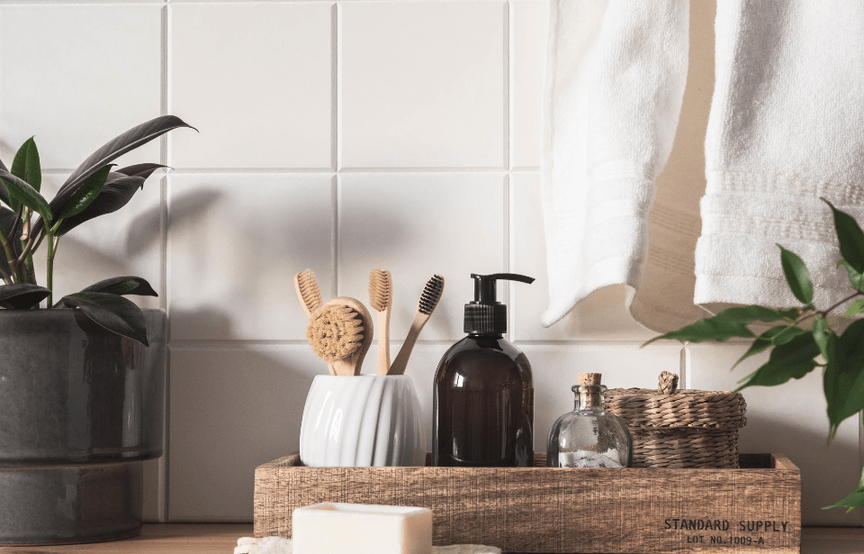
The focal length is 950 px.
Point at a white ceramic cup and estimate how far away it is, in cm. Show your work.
Pixel: (362, 422)
Endpoints: (302, 422), (421, 422)
Apparent size = 421 - 302 = 119 px
Physical size ~ 9.0 cm
Depth = focal length * physical size / apparent size = 950 * 9.0 / 119 = 71.8 cm
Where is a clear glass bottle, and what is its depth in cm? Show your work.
Pixel: (589, 431)
Endpoints: (589, 373), (589, 467)
Apparent size = 467 - 373 = 94 px
Physical size ~ 6.9 cm
Depth = focal length * physical size / apparent size = 950 * 6.9 / 94 = 69.7 cm
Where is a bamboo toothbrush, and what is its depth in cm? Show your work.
Pixel: (382, 313)
Endpoints: (380, 269), (384, 374)
Apparent size = sqrt((384 - 380)**2 + (374 - 269)**2) = 105 px
Physical size ~ 8.5 cm
Depth = focal length * physical size / apparent size = 950 * 8.5 / 105 = 76.9 cm
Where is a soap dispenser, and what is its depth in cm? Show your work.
Pixel: (484, 390)
Endpoints: (481, 466), (490, 275)
Apparent size = sqrt((490 - 481)**2 + (466 - 275)**2) = 191 px
Physical size ~ 14.6 cm
Depth = focal length * physical size / apparent size = 950 * 14.6 / 191 = 72.6 cm
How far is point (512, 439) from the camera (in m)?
0.726
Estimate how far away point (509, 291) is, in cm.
83.3
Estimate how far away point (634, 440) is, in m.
0.716
